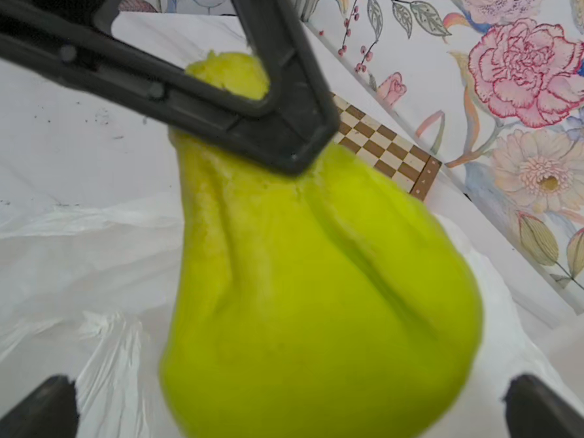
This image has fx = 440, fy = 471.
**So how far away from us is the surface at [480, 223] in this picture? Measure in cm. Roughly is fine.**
58 cm

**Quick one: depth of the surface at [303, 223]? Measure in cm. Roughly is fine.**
9 cm

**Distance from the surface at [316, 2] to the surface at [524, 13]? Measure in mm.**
423 mm

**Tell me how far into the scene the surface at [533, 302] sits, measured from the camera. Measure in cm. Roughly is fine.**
52 cm

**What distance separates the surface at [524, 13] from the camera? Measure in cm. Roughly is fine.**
55 cm

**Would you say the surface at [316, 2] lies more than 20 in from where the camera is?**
Yes

